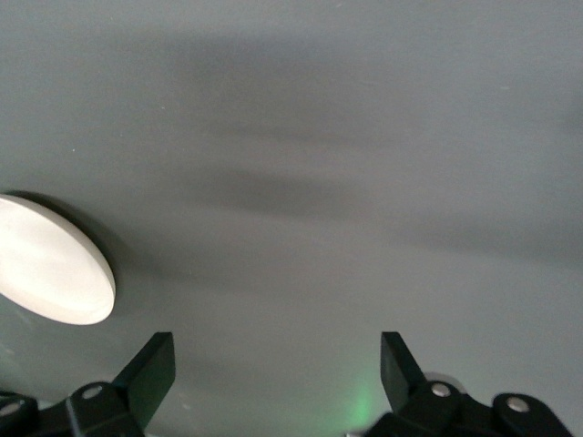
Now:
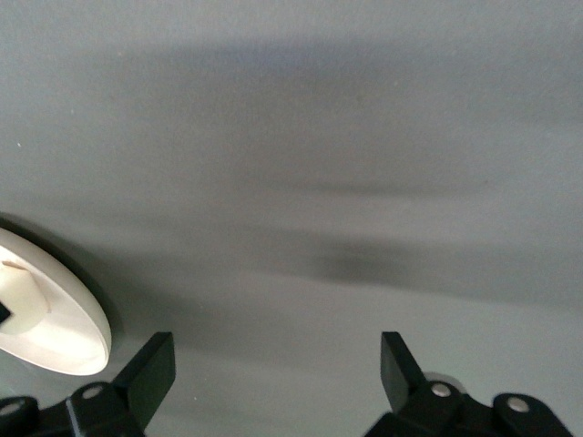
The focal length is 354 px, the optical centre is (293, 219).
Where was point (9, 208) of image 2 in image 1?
[54, 193]
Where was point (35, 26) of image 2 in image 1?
[111, 88]
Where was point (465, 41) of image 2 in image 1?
[354, 134]
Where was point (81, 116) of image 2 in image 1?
[128, 140]
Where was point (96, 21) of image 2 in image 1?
[152, 92]
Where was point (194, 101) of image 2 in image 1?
[206, 142]
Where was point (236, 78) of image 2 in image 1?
[233, 134]
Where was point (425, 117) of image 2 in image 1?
[335, 167]
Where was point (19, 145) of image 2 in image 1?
[77, 152]
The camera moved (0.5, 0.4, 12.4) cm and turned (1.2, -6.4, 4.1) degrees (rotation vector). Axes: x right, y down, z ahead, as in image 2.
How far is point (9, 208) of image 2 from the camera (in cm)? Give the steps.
Same point in image 1: (54, 193)
Lens distortion: small
Corrected for the turn = (54, 193) rotated by (-1.2, 6.4, -4.1) degrees = (107, 217)
Shift in x = 107 - 9 = 98 px
Pixels from centre = 107 - 293 = -186 px
Depth = (focal length × move right - pixels from centre × move ahead) / shift = (354 × 0.5 - (-186) × 12.4) / 98 = (177 - (-2306.4)) / 98 = 2483.4 / 98 = 25.3 cm
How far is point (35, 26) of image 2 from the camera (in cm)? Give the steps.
Same point in image 1: (111, 88)
Lens distortion: small
Corrected for the turn = (111, 88) rotated by (-1.2, 6.4, -4.1) degrees = (152, 114)
Shift in x = 152 - 35 = 117 px
Pixels from centre = 152 - 293 = -141 px
Depth = (focal length × move right - pixels from centre × move ahead) / shift = (354 × 0.5 - (-141) × 12.4) / 117 = (177 - (-1748.4)) / 117 = 1925.4 / 117 = 16.5 cm
